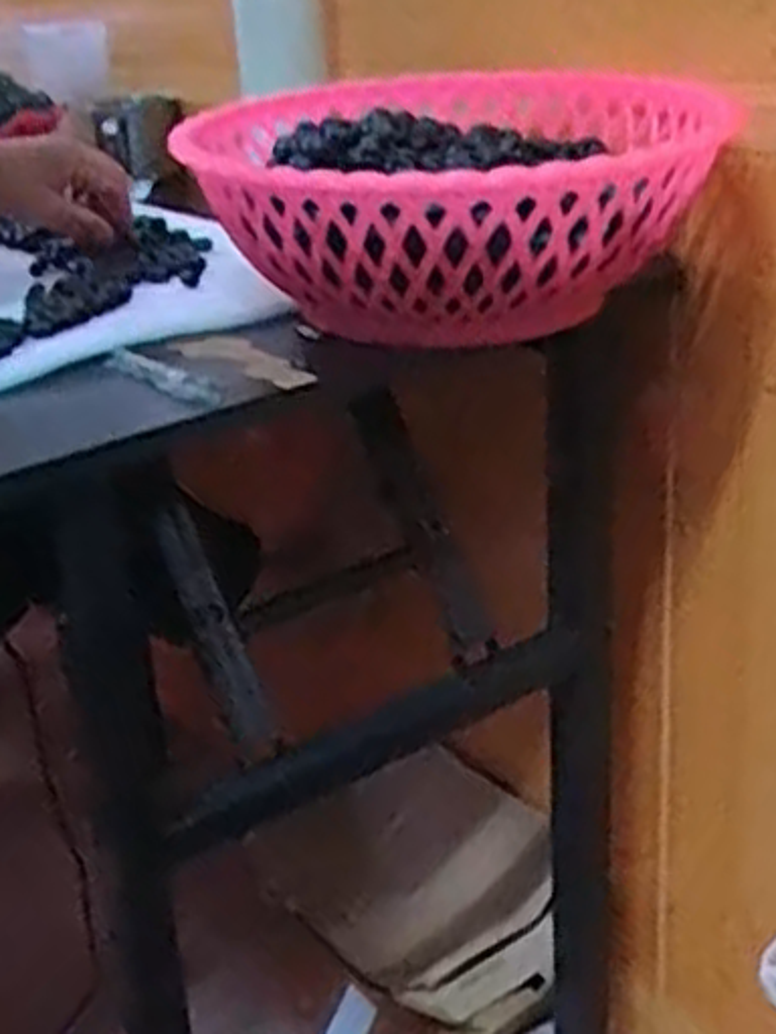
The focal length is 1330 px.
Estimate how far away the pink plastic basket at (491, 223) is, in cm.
79.4
